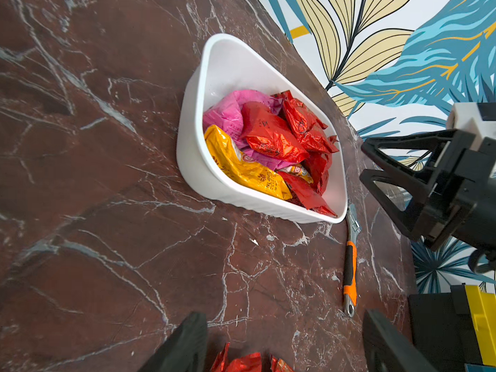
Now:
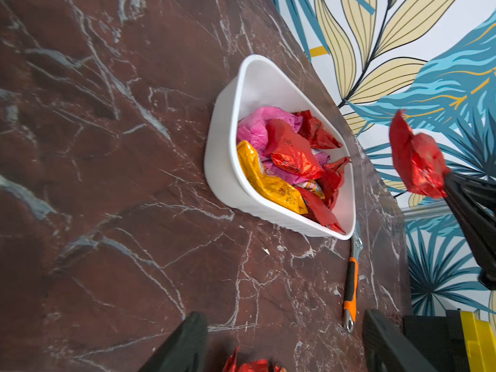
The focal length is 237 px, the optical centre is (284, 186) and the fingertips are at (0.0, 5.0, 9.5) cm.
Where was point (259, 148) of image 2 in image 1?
[234, 133]
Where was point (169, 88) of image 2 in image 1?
[131, 78]
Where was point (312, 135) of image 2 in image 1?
[294, 117]
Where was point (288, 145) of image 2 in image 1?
[264, 126]
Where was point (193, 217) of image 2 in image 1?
[169, 212]
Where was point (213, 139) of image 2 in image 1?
[183, 128]
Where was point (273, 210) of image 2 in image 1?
[253, 198]
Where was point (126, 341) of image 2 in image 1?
[99, 348]
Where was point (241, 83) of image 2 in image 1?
[206, 64]
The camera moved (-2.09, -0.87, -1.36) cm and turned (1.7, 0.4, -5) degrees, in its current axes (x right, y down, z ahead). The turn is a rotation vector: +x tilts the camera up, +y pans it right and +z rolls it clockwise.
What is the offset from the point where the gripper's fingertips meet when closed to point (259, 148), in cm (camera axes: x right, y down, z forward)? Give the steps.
Match in image 1: (234, 133)
Lens distortion: small
With the camera's turn undone = (234, 133) rotated by (-1.7, -0.4, 5) degrees = (237, 136)
Parallax in x = 237 - 259 = -22 px
Pixels from centre = 237 - 284 = -47 px
Depth = (focal length * move right - pixels from centre * move ahead) / parallax = (237 * (-2.09) - (-47) * (-1.36)) / (-22) = (-495.33 - 63.92) / (-22) = -559.25 / (-22) = 25.4 cm
Right of the camera ~ -2.6 cm
Down from the camera ~ -3.8 cm
From the fingertips = (right, down, depth) - fingertips = (-2.6, -3.8, 25.4) - (0.0, 5.0, 9.5) = (-2.6, -8.8, 15.9) cm
Between the fingers? no
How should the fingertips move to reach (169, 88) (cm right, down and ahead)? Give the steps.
Match in image 1: (131, 78)
Lens distortion: small
With the camera's turn undone = (131, 78) rotated by (-1.7, -0.4, 5) degrees = (140, 73)
Parallax in x = 140 - 169 = -29 px
Pixels from centre = 140 - 284 = -144 px
Depth = (focal length * move right - pixels from centre * move ahead) / parallax = (237 * (-2.09) - (-144) * (-1.36)) / (-29) = (-495.33 - 195.84) / (-29) = -691.17 / (-29) = 23.8 cm
Right of the camera ~ -11.6 cm
Down from the camera ~ -9.2 cm
From the fingertips = (right, down, depth) - fingertips = (-11.6, -9.2, 23.8) - (0.0, 5.0, 9.5) = (-11.6, -14.2, 14.3) cm
Between the fingers? no
